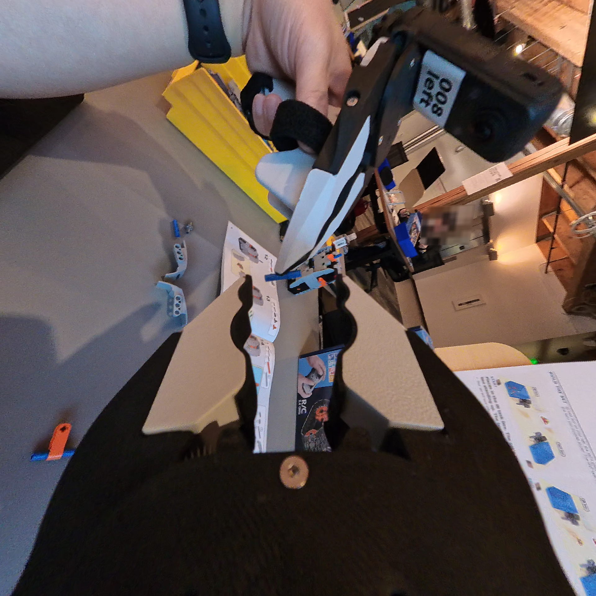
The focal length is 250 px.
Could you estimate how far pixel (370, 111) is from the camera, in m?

0.140 metres

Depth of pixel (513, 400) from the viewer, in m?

0.375 metres

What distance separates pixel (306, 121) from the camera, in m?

0.144 metres

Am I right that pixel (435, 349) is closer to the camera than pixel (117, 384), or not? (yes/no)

No

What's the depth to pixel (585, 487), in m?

0.320 metres

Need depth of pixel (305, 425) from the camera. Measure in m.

0.399 metres

